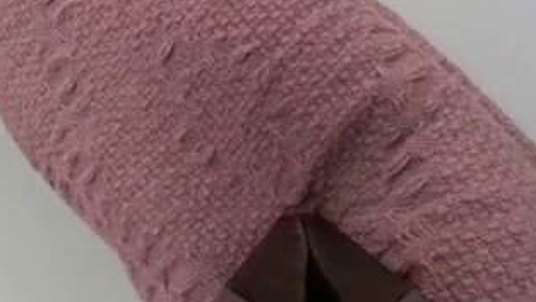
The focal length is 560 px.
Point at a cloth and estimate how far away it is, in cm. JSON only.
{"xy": [220, 96], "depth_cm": 11.5}
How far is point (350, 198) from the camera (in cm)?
10.6
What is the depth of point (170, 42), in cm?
11.9
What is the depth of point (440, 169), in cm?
10.1
